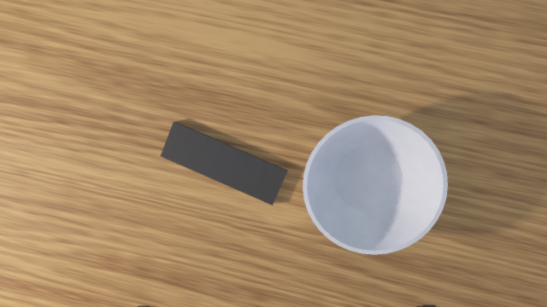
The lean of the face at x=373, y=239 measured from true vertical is 29°.
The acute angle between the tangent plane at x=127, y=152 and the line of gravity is 90°.
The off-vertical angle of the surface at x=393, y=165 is 89°.
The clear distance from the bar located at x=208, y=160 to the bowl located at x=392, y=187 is 22 mm.
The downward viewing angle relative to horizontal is 81°.
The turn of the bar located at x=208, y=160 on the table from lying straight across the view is 23°.
